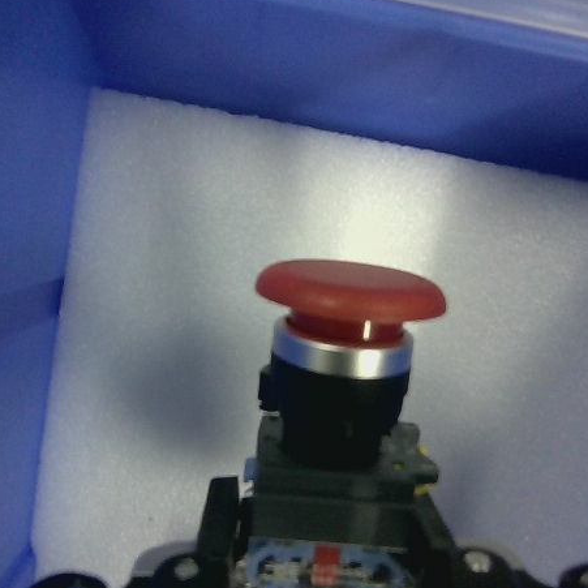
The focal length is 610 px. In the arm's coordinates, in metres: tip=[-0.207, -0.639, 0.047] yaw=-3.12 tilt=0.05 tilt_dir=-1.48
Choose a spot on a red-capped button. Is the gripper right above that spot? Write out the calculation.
Red-capped button: pixel (352, 301)
Going straight down, the gripper lands at: (310, 486)
Offset right in the image ≈ 0.006 m
Offset up in the image ≈ 0.058 m
Image right, in the arm's axes = (cos(yaw), sin(yaw)) = (cos(-3.12), sin(-3.12)) = (-1.000, -0.022)
Image up, in the arm's axes = (-sin(yaw), cos(yaw)) = (0.022, -1.000)
Move = offset right × image right + offset up × image up = 0.006 × (-1.000, -0.022) + 0.058 × (0.022, -1.000) = (-0.005, -0.058) m
Target = tip + move = (-0.207, -0.639) + (-0.005, -0.058) = (-0.212, -0.697) m
Length of the move = √((-0.005)² + (-0.058)²) = 0.058 m
Lined up (within 0.02 m)? 0.058 ≥ 0.02, so no
